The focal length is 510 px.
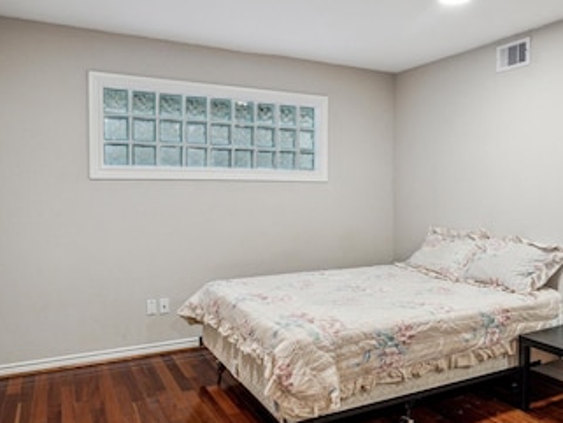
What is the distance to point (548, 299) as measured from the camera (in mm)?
3108

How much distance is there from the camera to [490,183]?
3.84 meters

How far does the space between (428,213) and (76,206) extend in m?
2.91

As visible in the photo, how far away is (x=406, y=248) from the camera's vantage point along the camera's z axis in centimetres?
488

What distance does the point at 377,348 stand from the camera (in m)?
2.56

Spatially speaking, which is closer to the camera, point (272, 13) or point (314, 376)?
point (314, 376)

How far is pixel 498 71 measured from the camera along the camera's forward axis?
3.73 meters

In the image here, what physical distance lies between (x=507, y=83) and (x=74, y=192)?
10.7 ft

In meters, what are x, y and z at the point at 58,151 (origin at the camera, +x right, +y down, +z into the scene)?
(-1.55, -0.42, 3.75)

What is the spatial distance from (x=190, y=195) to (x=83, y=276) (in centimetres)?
98

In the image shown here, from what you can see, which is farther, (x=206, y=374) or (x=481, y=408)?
(x=206, y=374)

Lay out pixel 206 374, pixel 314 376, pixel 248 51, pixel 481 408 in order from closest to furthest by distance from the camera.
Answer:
pixel 314 376
pixel 481 408
pixel 206 374
pixel 248 51

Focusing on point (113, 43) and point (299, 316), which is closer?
point (299, 316)

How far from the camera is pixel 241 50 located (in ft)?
13.8

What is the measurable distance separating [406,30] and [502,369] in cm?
238

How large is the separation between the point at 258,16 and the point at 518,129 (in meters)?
2.00

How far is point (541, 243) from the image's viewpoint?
3.41 metres

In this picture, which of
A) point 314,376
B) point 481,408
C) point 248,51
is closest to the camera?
point 314,376

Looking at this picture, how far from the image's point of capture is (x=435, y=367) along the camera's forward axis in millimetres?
2734

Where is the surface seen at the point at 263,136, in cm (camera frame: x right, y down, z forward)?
(-13, -65, 446)

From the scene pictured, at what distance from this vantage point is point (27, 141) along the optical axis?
3665mm

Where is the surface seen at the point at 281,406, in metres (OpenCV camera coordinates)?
(0.01, 0.91, 2.37)

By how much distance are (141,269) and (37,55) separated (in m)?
1.66
